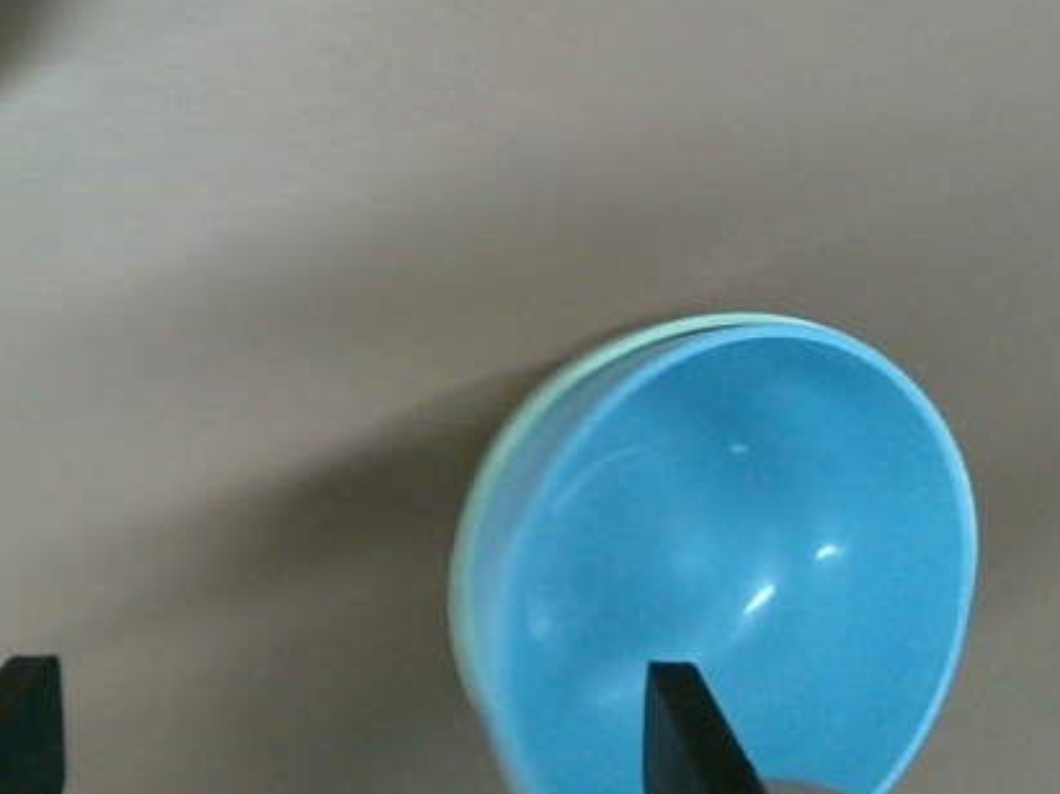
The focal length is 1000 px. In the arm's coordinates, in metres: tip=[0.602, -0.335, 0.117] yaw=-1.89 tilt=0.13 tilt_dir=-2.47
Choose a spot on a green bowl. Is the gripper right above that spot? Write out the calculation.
Green bowl: at (483, 532)
Where the gripper would land: (336, 458)
Offset right in the picture ≈ 0.037 m
Offset up in the picture ≈ -0.012 m
Picture right, in the arm's axes = (cos(yaw), sin(yaw)) = (cos(-1.89), sin(-1.89)) = (-0.314, -0.949)
Picture up, in the arm's axes = (-sin(yaw), cos(yaw)) = (0.949, -0.314)
Move = offset right * picture right + offset up * picture up = 0.037 * (-0.314, -0.949) + (-0.012) * (0.949, -0.314) = (-0.023, -0.031) m
Goal = tip + move = (0.602, -0.335) + (-0.023, -0.031) = (0.579, -0.366) m
Distance to move = sqrt((-0.023)^2 + (-0.031)^2) = 0.039 m
Lined up (within 0.02 m)? 0.039 >= 0.02, so no
